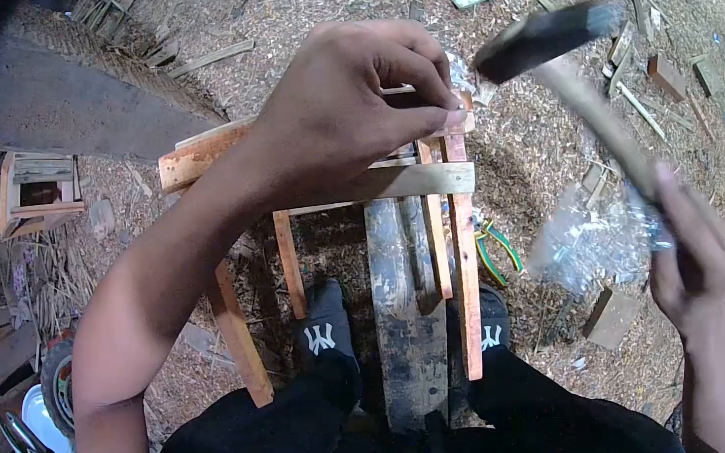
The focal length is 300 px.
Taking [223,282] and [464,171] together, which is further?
[223,282]

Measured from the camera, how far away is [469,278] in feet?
0.741

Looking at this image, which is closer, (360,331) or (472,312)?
(472,312)

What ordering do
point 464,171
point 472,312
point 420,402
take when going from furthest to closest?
point 420,402
point 472,312
point 464,171

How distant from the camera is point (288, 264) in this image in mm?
431

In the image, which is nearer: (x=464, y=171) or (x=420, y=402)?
(x=464, y=171)

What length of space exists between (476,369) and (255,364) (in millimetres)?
207

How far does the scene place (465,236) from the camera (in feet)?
0.714

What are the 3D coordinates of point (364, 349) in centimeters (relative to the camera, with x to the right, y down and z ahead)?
(-0.1, 22.3, 52.3)

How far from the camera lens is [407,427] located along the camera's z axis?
1.536 feet

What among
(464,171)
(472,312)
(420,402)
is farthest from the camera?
(420,402)

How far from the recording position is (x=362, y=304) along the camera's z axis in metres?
0.528

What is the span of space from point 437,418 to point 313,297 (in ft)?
1.048

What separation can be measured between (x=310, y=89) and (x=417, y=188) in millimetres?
106

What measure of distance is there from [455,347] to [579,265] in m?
0.290

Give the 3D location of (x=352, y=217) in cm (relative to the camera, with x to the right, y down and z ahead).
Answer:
(-1.7, -1.5, 52.6)

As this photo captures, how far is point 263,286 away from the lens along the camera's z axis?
54.3cm

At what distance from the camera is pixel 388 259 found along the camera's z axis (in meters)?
0.453

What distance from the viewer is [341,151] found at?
0.146 metres

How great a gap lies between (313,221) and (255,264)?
0.139 meters

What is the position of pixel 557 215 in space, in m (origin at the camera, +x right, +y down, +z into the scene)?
(0.355, -0.030, 0.476)

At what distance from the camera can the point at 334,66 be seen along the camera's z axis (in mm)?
124

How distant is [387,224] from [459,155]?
0.250m
